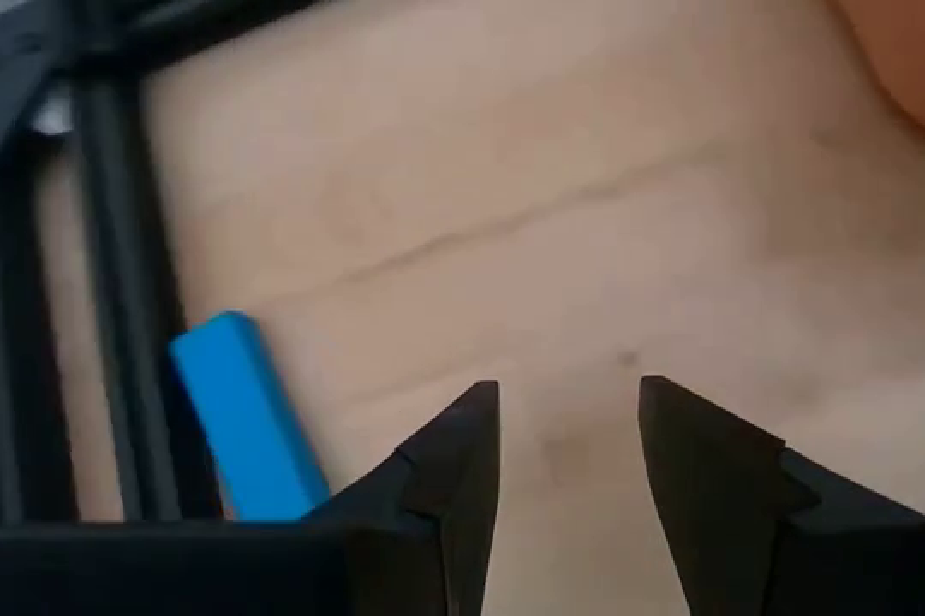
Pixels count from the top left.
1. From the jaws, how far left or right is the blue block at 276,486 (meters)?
left by 0.083 meters
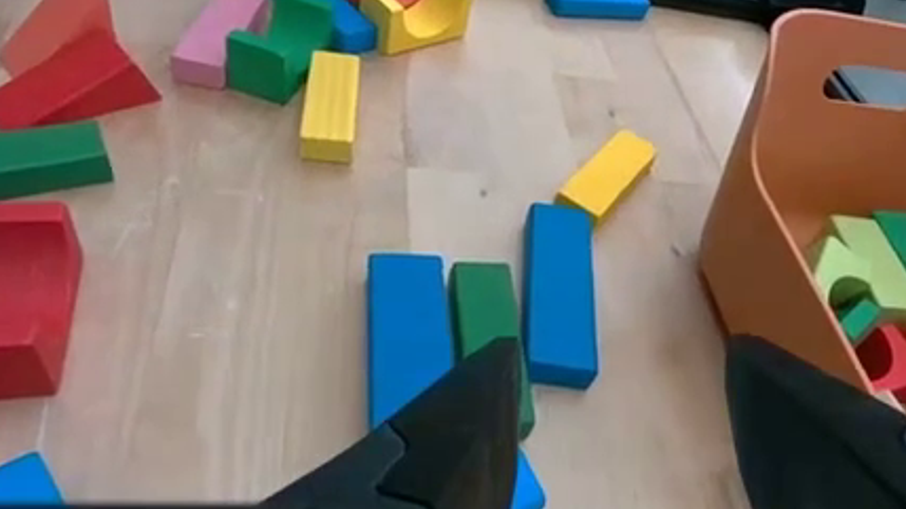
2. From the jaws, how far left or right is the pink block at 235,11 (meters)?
left by 0.179 meters
